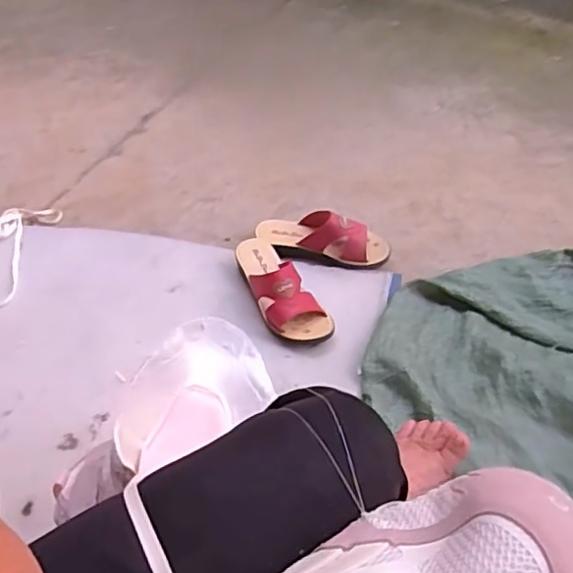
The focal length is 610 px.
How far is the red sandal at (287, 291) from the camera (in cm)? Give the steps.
Edge pixels: (242, 241), (313, 341)
Physical size ≈ 19.3 cm
Size in pixels = sqrt((313 - 242)^2 + (341 - 241)^2) = 123 px
Depth = focal length * physical size / size in pixels = 610 * 19.3 / 123 = 95.7 cm
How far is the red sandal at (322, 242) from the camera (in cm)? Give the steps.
Edge pixels: (256, 226), (390, 251)
Physical size ≈ 23.4 cm
Size in pixels = sqrt((390 - 256)^2 + (251 - 226)^2) = 136 px
Depth = focal length * physical size / size in pixels = 610 * 23.4 / 136 = 105.0 cm
